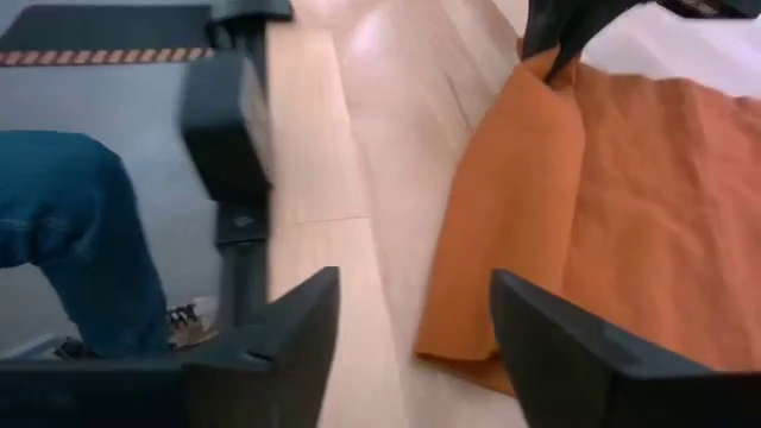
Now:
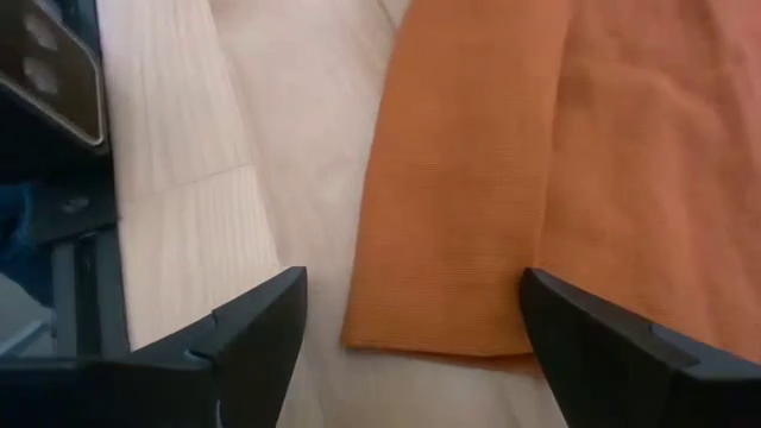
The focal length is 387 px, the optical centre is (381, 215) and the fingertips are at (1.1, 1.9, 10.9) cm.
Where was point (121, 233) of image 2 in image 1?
[269, 247]
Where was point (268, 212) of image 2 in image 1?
[377, 252]
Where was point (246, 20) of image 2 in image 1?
[371, 119]
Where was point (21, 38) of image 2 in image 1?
[255, 113]
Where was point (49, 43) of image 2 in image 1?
[262, 116]
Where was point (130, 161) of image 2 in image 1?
[282, 198]
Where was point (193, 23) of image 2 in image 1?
[333, 109]
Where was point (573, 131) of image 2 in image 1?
[588, 237]
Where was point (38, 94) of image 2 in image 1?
[258, 142]
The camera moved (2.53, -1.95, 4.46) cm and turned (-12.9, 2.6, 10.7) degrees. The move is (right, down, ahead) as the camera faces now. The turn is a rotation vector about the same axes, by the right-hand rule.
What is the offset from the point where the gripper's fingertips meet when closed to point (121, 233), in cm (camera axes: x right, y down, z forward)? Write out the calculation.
In image 1: (269, 247)
Lens distortion: small
Corrected for the turn = (269, 247) rotated by (12.9, -2.6, -10.7) degrees = (250, 182)
Disparity in x = 250 - 121 = 129 px
Pixels from centre = 250 - 381 = -131 px
Depth = (focal length * move right - pixels from centre * move ahead) / disparity = (387 * 2.53 - (-131) * 4.46) / 129 = (979.11 - (-584.26)) / 129 = 1563.37 / 129 = 12.1 cm
Right of the camera = (x - centre x) * depth / focal length = (121 - 381) * 12.1 / 387 = -8.1 cm
Down from the camera = (y - centre y) * depth / focal length = (233 - 215) * 12.1 / 387 = 0.6 cm
Offset = (right, down, depth) - fingertips = (-8.1, 0.6, 12.1) - (1.1, 1.9, 10.9) = (-9.2, -1.3, 1.2) cm
Between the fingers? no
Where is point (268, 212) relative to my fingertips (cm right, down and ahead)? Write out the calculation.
In image 1: (377, 252)
Lens distortion: small
Corrected for the turn = (377, 252) rotated by (12.9, -2.6, -10.7) degrees = (358, 167)
Disparity in x = 358 - 268 = 90 px
Pixels from centre = 358 - 381 = -23 px
Depth = (focal length * move right - pixels from centre * move ahead) / disparity = (387 * 2.53 - (-23) * 4.46) / 90 = (979.11 - (-102.58)) / 90 = 1081.69 / 90 = 12.0 cm
Right of the camera = (x - centre x) * depth / focal length = (268 - 381) * 12.0 / 387 = -3.5 cm
Down from the camera = (y - centre y) * depth / focal length = (212 - 215) * 12.0 / 387 = -0.1 cm
Offset = (right, down, depth) - fingertips = (-3.5, -0.1, 12.0) - (1.1, 1.9, 10.9) = (-4.6, -2.0, 1.1) cm
Between the fingers? no
